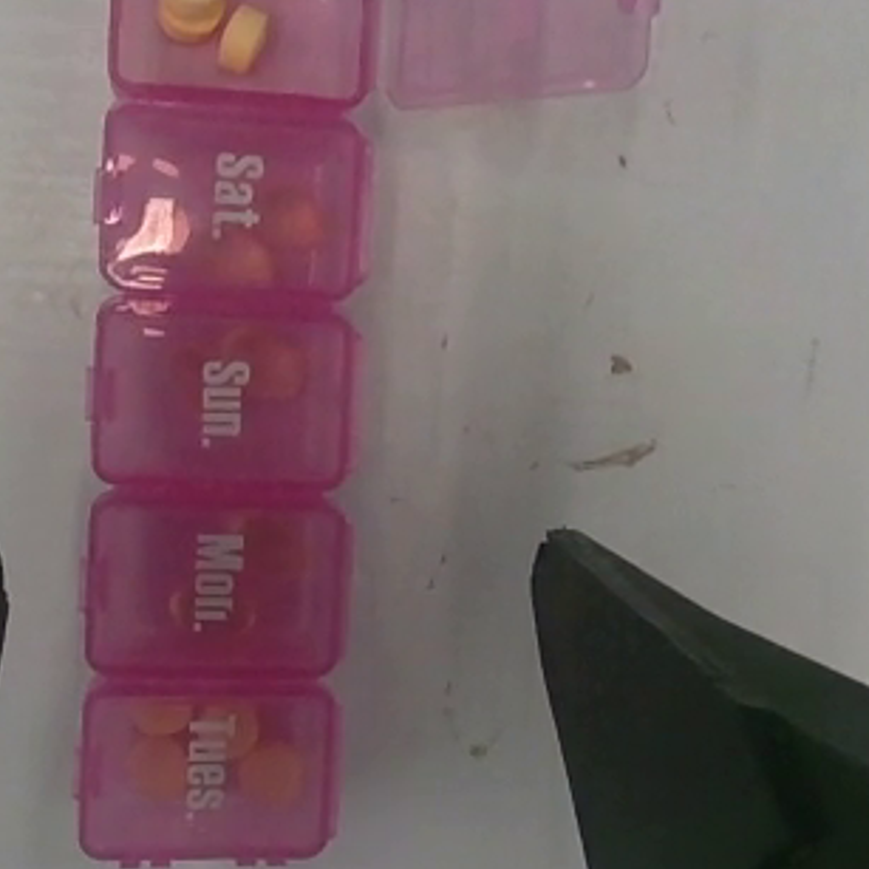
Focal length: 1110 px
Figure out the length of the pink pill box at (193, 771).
Estimated 39 millimeters.

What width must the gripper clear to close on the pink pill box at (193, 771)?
I'd say 26 millimeters.

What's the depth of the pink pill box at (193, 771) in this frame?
163 millimeters from the camera.

